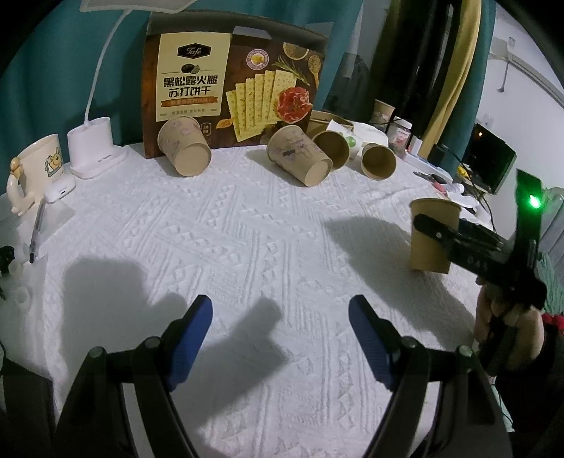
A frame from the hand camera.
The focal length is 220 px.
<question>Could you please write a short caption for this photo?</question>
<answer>A hand-held black gripper holds a brown paper cup over a white table with more cups lying on it.</answer>
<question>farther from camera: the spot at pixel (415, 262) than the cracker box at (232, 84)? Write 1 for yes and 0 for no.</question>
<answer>0</answer>
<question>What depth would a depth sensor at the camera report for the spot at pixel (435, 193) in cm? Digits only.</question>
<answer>44.8</answer>
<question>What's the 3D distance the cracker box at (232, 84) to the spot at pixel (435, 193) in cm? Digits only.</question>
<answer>52.9</answer>
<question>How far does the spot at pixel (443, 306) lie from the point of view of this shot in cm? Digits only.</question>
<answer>20.4</answer>
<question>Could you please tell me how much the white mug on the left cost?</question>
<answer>Can't tell from the photo.</answer>
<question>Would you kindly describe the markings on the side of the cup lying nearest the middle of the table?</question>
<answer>It has a band of small dark printed markings on its brown surface.</answer>
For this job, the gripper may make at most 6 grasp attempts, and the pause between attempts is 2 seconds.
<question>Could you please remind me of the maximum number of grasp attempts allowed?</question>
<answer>6 grasp attempts.</answer>
